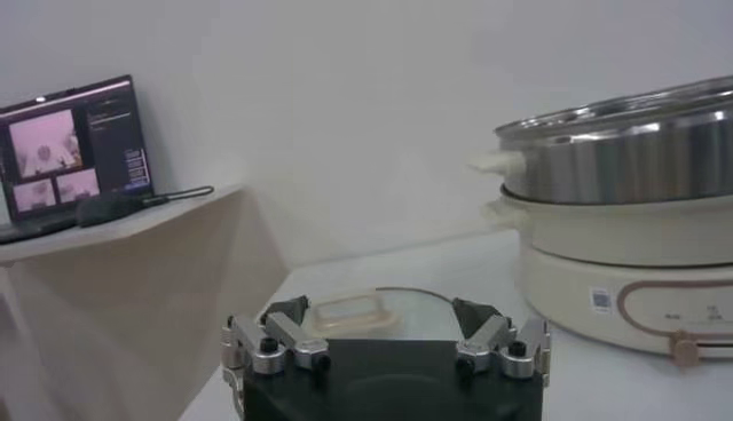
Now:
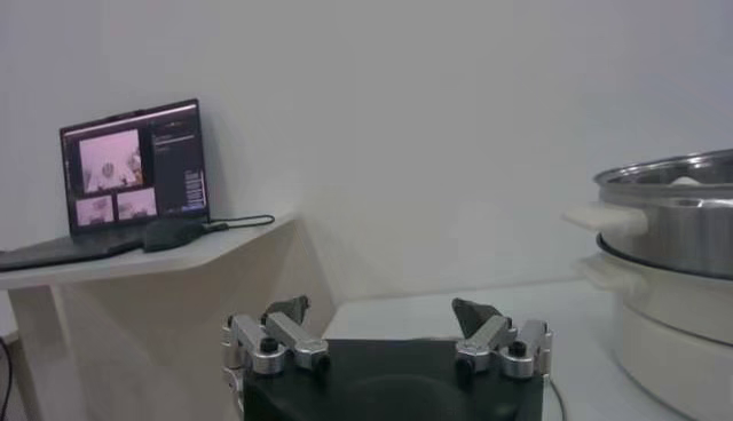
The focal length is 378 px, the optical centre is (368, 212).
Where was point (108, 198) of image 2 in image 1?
[47, 182]
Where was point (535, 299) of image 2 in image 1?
[467, 249]
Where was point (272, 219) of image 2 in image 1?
[211, 189]
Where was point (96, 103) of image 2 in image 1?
[23, 84]
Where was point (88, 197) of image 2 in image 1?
[26, 182]
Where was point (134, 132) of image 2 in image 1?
[67, 112]
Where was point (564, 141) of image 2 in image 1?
[489, 99]
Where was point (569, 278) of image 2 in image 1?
[501, 229]
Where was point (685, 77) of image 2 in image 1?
[593, 33]
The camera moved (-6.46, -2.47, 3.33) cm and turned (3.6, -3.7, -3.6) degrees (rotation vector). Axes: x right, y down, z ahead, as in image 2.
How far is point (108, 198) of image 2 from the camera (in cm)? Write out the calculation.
Match in image 1: (47, 182)
Lens distortion: small
Without the rotation = (47, 182) rotated by (-3.6, 3.7, 3.6) degrees = (90, 188)
Shift in x = 90 - 108 = -18 px
Pixels from centre = 90 - 368 = -278 px
Depth = (focal length × move right - pixels from centre × move ahead) / shift = (378 × (-6.46) - (-278) × 3.33) / (-18) = (-2441.88 - (-925.74)) / (-18) = -1516.14 / (-18) = 84.2 cm
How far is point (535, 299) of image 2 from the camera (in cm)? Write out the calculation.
Match in image 1: (467, 249)
Lens distortion: small
Without the rotation = (467, 249) rotated by (-3.6, 3.7, 3.6) degrees = (491, 281)
Shift in x = 491 - 535 = -44 px
Pixels from centre = 491 - 368 = 123 px
Depth = (focal length × move right - pixels from centre × move ahead) / shift = (378 × (-6.46) - 123 × 3.33) / (-44) = (-2441.88 - 409.59) / (-44) = -2851.47 / (-44) = 64.8 cm
